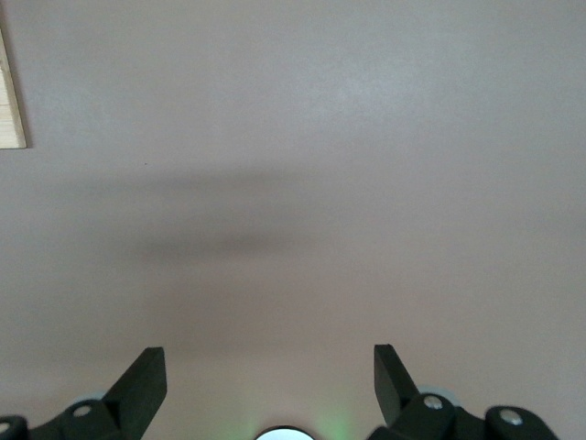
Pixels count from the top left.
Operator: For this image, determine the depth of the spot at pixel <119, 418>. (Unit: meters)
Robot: approximately 0.112 meters
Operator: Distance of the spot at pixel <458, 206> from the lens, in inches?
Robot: approximately 22.4 inches
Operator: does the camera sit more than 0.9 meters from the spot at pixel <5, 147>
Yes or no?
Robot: no
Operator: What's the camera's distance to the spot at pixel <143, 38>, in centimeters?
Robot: approximately 51.0 centimeters
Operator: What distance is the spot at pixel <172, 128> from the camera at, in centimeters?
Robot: approximately 54.4 centimeters
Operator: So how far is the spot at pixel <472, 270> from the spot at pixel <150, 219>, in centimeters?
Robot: approximately 54.5 centimeters
